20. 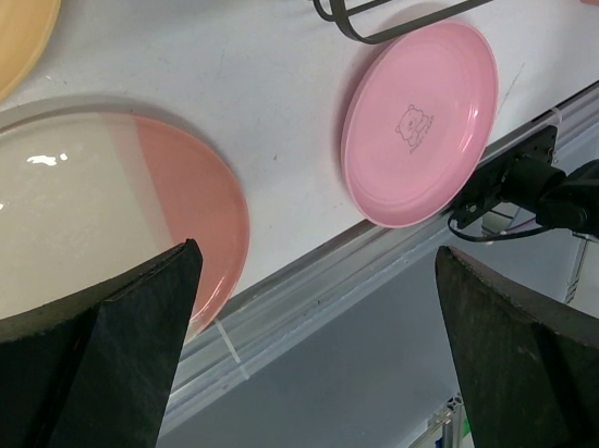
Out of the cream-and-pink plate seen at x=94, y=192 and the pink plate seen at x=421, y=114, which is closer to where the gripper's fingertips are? The cream-and-pink plate
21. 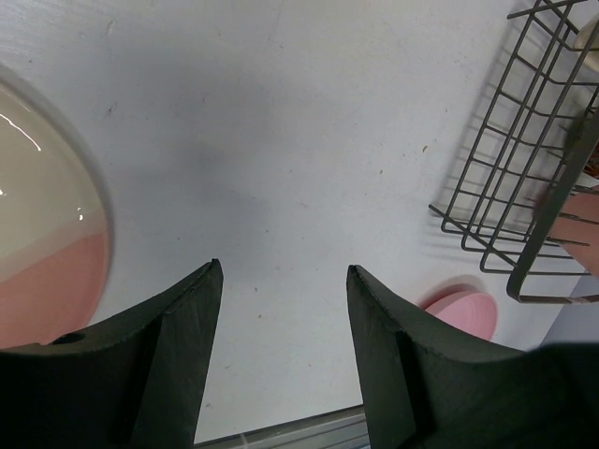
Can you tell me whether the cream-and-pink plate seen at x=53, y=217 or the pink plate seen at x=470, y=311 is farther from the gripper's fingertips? The pink plate
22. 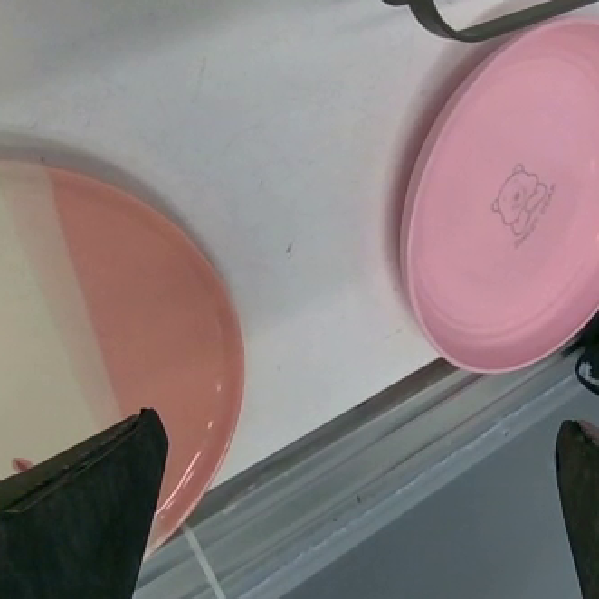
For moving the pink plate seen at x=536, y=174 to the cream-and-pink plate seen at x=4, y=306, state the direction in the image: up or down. Down
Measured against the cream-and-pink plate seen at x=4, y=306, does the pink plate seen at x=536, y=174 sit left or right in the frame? Right
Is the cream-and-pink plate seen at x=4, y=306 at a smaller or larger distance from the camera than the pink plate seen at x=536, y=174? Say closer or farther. Closer
